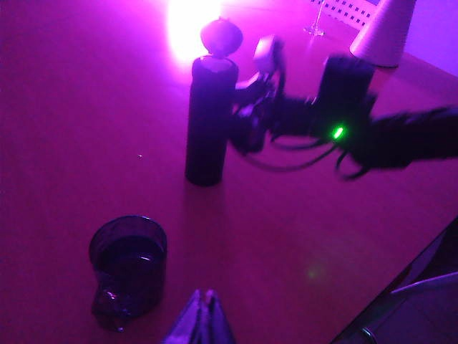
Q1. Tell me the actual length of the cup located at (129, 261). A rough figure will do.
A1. Roughly 12 centimetres.

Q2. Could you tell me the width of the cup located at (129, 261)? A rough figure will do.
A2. roughly 7 centimetres

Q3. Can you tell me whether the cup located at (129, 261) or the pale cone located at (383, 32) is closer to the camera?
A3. The cup, I think.

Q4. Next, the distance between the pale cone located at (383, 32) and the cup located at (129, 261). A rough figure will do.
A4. They're about 99 centimetres apart.

